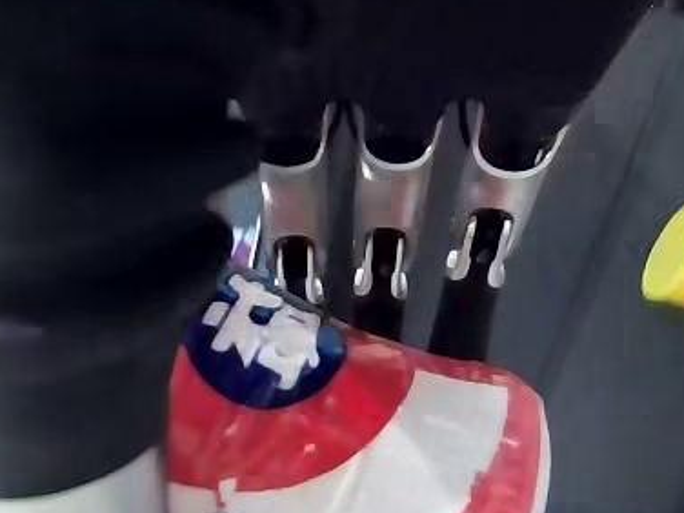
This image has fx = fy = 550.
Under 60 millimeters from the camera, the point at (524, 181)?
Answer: No
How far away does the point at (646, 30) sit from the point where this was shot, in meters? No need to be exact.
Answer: The depth is 0.59 meters.
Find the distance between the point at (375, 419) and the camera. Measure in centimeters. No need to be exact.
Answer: The camera is 9 centimeters from the point at (375, 419).
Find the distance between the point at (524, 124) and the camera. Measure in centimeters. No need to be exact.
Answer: That's 12 centimeters.
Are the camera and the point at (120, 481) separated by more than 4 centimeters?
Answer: Yes
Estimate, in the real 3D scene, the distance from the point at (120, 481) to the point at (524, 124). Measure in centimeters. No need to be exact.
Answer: My estimate is 10 centimeters.
